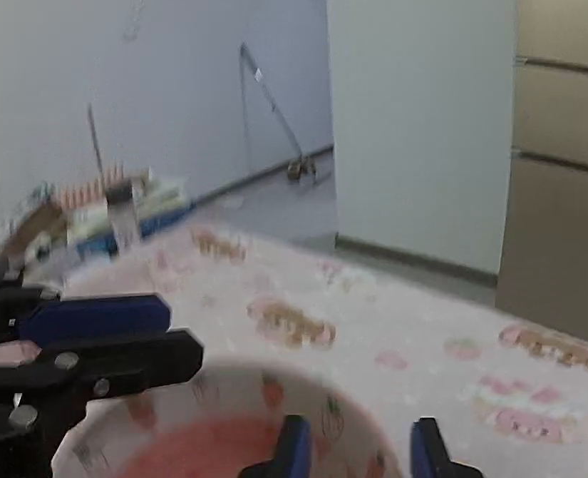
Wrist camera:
Query: Depth reading at pixel (378, 294)? Tell me briefly.
Result: Roughly 0.43 m from the viewpoint.
Query: Camera-to-pixel (85, 149) range? Tell me briefly.
Result: Maybe 2.33 m.
Query: Depth estimate for pixel (102, 385), please. Answer in a sentence.
Result: I'd estimate 0.11 m.
Query: what is distance of pixel (70, 451) to the camera
Tell me briefly.
Result: Close to 0.13 m.
Query: Could you estimate how far pixel (301, 156) is from the camera? Answer in a sentence.
Result: It's about 3.59 m away.
Query: Can you tell me whether pixel (168, 160) or pixel (24, 152) is closer to the camera? Tell me briefly.
Result: Closer: pixel (24, 152)
